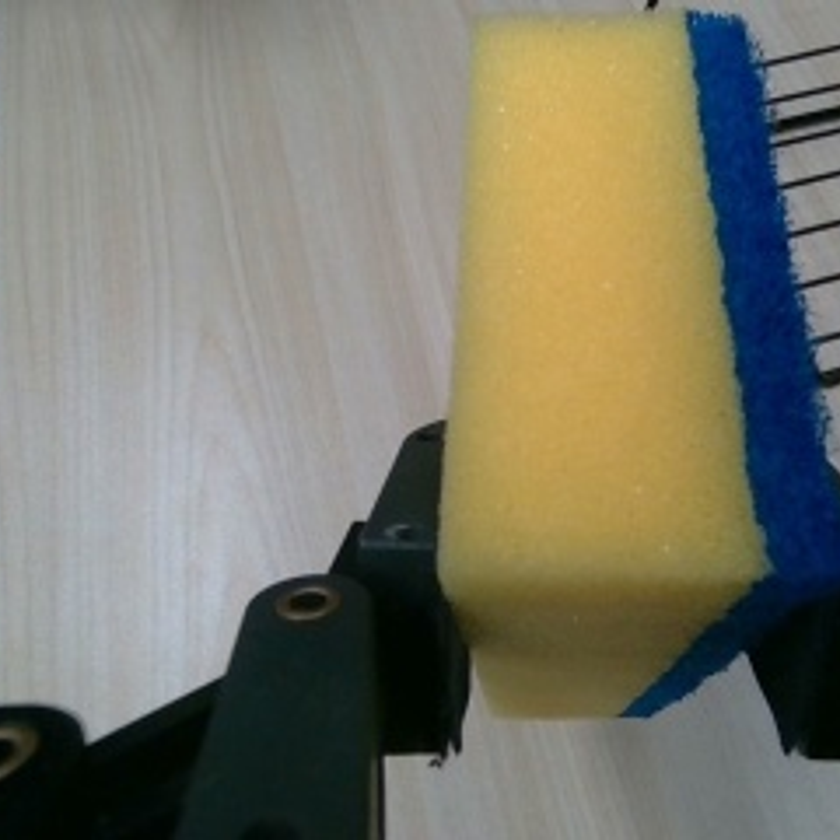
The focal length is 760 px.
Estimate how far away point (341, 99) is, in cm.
30.0
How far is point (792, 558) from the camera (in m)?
0.060
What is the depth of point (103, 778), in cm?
6.0
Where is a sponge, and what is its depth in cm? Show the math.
Position in the image: (645, 533)
Opposite edges: (456, 365), (813, 365)
Size in pixels = 813 - 456 = 357 px
True size ≈ 3.1 cm
Depth = focal length * true size / size in pixels = 760 * 3.1 / 357 = 6.6 cm
